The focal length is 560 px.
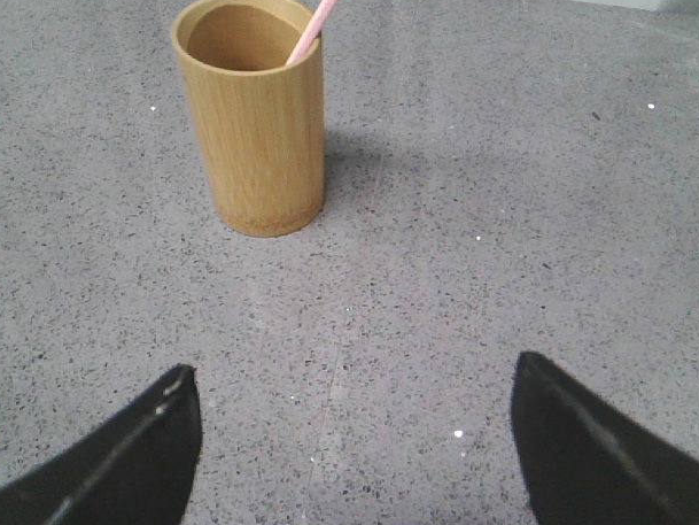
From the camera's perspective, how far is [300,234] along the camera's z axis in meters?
0.384

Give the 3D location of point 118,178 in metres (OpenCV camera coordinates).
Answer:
(-0.167, -0.061, 0.410)

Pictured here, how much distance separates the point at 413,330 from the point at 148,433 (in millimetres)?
265

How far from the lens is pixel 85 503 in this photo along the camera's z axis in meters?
0.070

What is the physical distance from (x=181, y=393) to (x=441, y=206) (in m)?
0.327

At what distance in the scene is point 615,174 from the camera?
433 mm

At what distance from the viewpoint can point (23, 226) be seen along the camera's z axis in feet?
1.245

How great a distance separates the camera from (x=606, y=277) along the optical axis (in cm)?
37.3

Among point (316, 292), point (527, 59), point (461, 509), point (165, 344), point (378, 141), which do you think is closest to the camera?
point (461, 509)

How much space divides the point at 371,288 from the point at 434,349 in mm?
56

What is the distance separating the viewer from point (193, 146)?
1.421ft

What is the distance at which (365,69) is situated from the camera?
50.4 cm

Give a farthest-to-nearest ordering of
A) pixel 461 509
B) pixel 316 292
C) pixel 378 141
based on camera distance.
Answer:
pixel 378 141 → pixel 316 292 → pixel 461 509

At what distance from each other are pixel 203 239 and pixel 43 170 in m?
0.138

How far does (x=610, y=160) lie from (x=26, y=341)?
0.424 meters

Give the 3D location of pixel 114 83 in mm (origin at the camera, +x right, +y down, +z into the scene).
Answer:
(-198, -151, 477)

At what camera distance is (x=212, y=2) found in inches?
12.58

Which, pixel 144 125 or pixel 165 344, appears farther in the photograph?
pixel 144 125

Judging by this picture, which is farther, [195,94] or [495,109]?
[495,109]

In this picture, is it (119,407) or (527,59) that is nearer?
(119,407)

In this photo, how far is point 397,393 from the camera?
0.319m

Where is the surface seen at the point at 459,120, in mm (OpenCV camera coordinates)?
(91, -118, 466)

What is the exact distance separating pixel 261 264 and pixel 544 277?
0.186 metres
